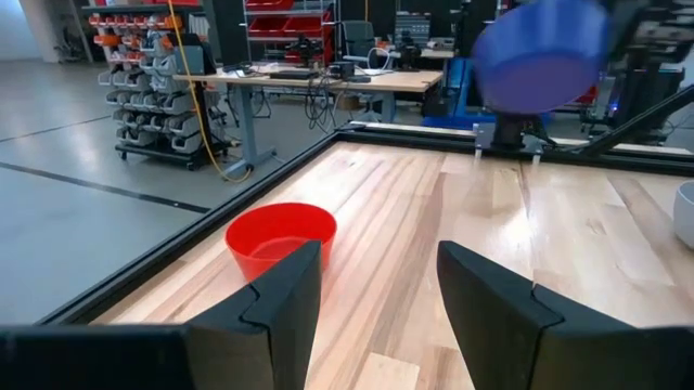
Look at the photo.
[INFO] the red bowl at (280, 238) depth along approach from the jaw tips: 294 millimetres
[INFO] the red bowl at (280, 238) side relative to gripper (left/right): Left
